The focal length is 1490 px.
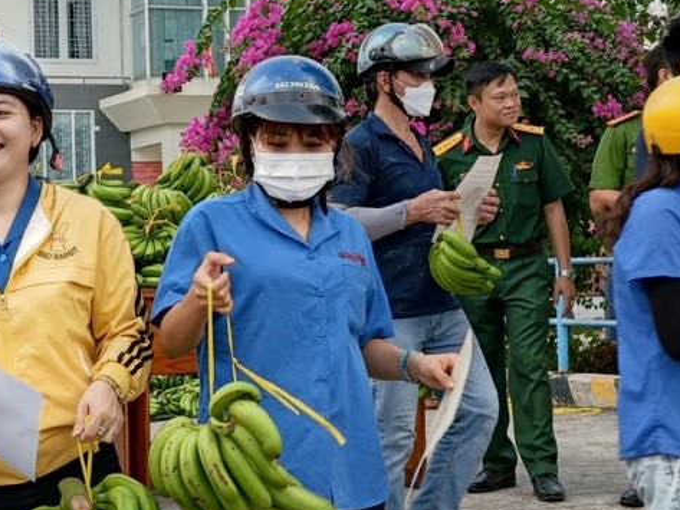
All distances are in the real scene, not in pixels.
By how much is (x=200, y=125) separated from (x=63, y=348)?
382 inches

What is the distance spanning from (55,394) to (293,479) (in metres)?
0.63

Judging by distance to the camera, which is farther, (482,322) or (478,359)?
(482,322)

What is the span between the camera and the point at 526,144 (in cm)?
818

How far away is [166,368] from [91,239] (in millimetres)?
3620

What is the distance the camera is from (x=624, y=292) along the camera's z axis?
391 centimetres

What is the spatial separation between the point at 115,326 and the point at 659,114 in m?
1.52

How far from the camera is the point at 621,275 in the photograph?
3.91 metres

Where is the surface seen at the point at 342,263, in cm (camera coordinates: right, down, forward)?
(1, 2, 401)

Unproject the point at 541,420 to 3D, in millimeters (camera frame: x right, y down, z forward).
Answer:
(1065, 874, 8053)

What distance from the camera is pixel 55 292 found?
3.54 m

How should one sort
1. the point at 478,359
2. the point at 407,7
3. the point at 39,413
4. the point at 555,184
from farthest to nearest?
1. the point at 407,7
2. the point at 555,184
3. the point at 478,359
4. the point at 39,413

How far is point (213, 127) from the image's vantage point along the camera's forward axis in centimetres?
1303

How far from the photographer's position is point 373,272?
415 cm

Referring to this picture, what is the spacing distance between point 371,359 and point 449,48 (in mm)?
7960

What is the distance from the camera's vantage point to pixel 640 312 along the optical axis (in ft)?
12.8

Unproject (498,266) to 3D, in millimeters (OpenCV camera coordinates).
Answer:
(848, 60, 8096)

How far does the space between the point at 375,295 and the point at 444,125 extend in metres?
7.88

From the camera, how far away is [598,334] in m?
15.1

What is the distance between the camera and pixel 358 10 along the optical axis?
1191 centimetres

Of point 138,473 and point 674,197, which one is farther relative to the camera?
point 138,473

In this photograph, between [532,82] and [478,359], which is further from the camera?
[532,82]

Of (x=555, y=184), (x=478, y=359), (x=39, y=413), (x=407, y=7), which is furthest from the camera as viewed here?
(x=407, y=7)
